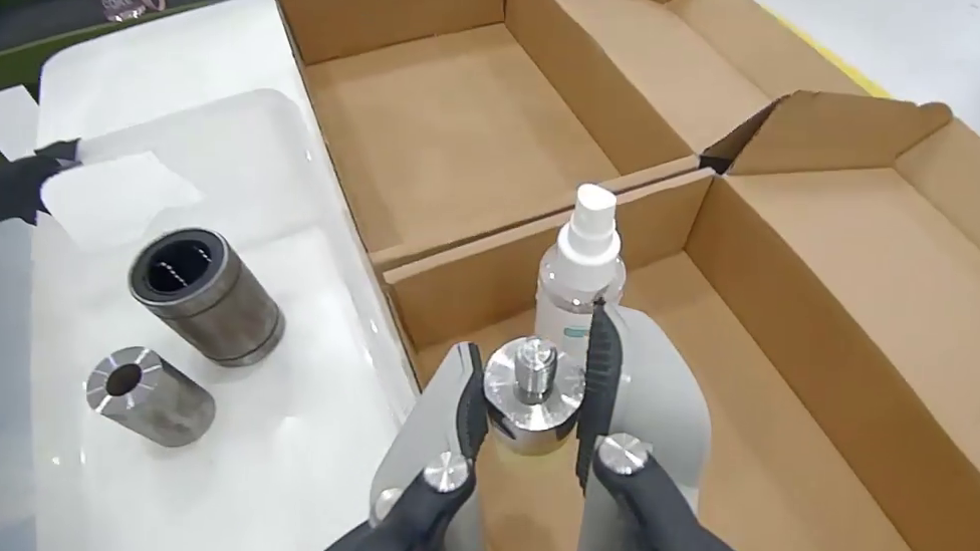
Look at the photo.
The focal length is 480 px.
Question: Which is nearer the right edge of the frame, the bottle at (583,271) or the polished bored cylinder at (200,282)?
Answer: the bottle

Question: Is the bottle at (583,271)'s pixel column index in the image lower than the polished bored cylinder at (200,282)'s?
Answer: no

